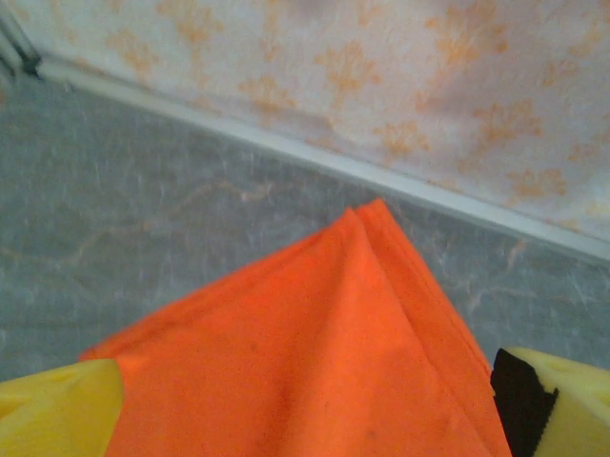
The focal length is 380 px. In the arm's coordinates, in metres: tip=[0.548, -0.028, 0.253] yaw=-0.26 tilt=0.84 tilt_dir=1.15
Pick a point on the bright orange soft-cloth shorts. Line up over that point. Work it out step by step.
Bright orange soft-cloth shorts: pixel (331, 349)
Spot straight below the gripper: (259, 374)
Offset right in the image ≈ 0.059 m
Offset up in the image ≈ 0.020 m
Image right, in the arm's axes = (cos(yaw), sin(yaw)) = (cos(-0.26), sin(-0.26)) = (0.966, -0.257)
Image up, in the arm's axes = (-sin(yaw), cos(yaw)) = (0.257, 0.966)
Move = offset right * image right + offset up * image up = 0.059 * (0.966, -0.257) + 0.020 * (0.257, 0.966) = (0.062, 0.004) m
Goal = tip + move = (0.548, -0.028) + (0.062, 0.004) = (0.610, -0.024) m
Distance to move = sqrt(0.062^2 + 0.004^2) = 0.062 m
Lined up already (within 0.02 m)? 0.062 >= 0.02, so no
